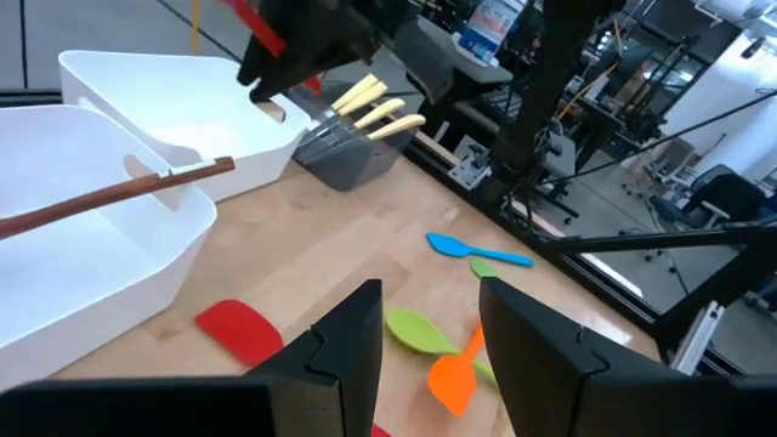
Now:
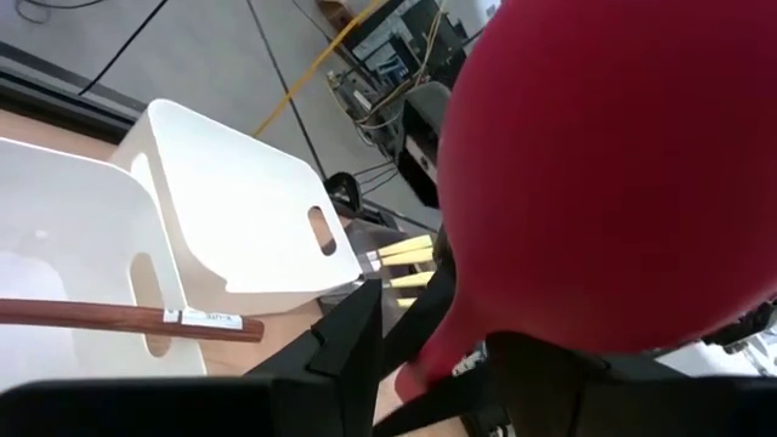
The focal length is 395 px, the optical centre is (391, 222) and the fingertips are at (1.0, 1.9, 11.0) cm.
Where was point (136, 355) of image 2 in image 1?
[158, 212]
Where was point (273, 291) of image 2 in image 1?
[245, 155]
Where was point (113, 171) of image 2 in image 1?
[65, 109]
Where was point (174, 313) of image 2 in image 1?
[165, 172]
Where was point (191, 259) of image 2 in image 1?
[162, 145]
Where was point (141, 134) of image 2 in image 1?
[70, 83]
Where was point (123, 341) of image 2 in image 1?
[141, 206]
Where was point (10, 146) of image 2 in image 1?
out of view
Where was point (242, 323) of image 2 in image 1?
[215, 162]
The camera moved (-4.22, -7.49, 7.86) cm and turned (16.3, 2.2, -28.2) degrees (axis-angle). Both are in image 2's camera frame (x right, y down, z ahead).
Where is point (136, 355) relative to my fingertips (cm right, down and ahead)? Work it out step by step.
Match in image 1: (158, 212)
Lens distortion: small
With the camera's turn undone = (158, 212) rotated by (-16.3, -2.2, 28.2) degrees = (145, 206)
Shift in y = 206 - 355 = -149 px
Pixels from centre = 206 - 222 = -16 px
Depth = (focal length · move down - pixels from centre · move ahead) / shift = (395 · (-7.49) - (-16) · 7.86) / (-149) = (-2958.55 - (-125.76)) / (-149) = -2832.79 / (-149) = 19.0 cm
Right of the camera ≈ -12.5 cm
Down from the camera ≈ 6.5 cm
From the fingertips = (right, down, depth) - fingertips = (-12.5, 6.5, 19.0) - (1.0, 1.9, 11.0) = (-13.5, 4.6, 8.0) cm
Between the fingers? no
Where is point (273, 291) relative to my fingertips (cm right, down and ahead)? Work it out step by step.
Match in image 1: (245, 155)
Lens distortion: small
With the camera's turn undone = (245, 155) rotated by (-16.3, -2.2, 28.2) degrees = (254, 200)
Shift in y = 200 - 291 = -91 px
Pixels from centre = 200 - 222 = -22 px
Depth = (focal length · move down - pixels from centre · move ahead) / shift = (395 · (-7.49) - (-22) · 7.86) / (-91) = (-2958.55 - (-172.92)) / (-91) = -2785.63 / (-91) = 30.6 cm
Right of the camera = (x - centre x) · depth / focal length = (273 - 391) · 30.6 / 395 = -9.1 cm
Down from the camera = (y - centre y) · depth / focal length = (291 - 222) · 30.6 / 395 = 5.3 cm
From the fingertips = (right, down, depth) - fingertips = (-9.1, 5.3, 30.6) - (1.0, 1.9, 11.0) = (-10.1, 3.4, 19.6) cm
Between the fingers? no
